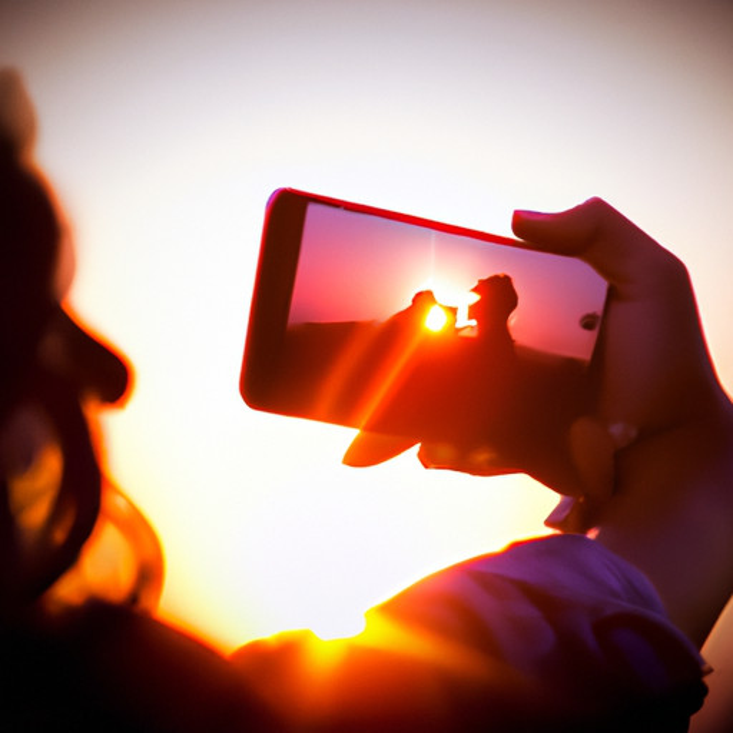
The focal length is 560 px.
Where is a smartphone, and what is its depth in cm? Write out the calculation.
Position in the image: (415, 324)
Edges: (252, 298), (593, 352)
Apparent size = √((593 - 252)² + (352 - 298)²) = 345 px
Real size ≈ 13.8 cm
Depth = focal length × real size / apparent size = 560 × 13.8 / 345 = 22.4 cm
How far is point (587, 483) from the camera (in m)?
0.230
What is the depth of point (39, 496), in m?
0.206
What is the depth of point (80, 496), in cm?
22.5
